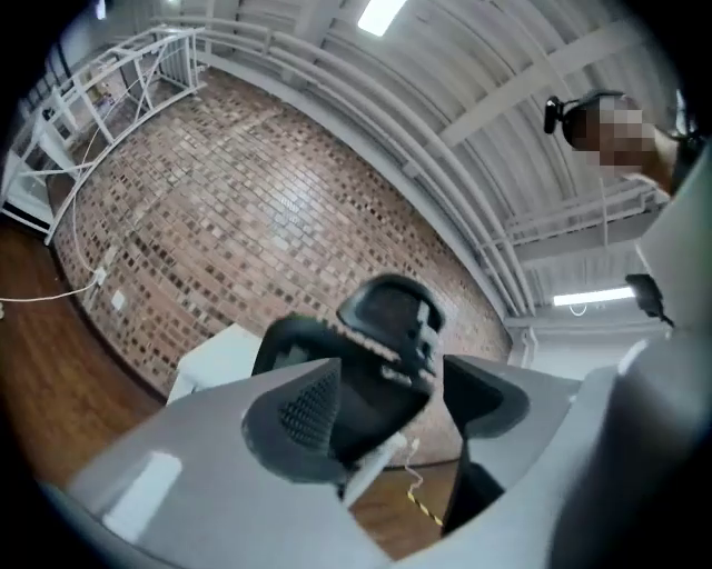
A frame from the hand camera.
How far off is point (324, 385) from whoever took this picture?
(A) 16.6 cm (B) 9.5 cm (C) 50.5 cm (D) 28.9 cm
B
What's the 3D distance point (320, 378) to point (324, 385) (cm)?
0.6 cm
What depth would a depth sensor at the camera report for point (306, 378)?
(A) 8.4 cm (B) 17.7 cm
A
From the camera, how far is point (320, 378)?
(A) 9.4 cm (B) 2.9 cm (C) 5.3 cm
A
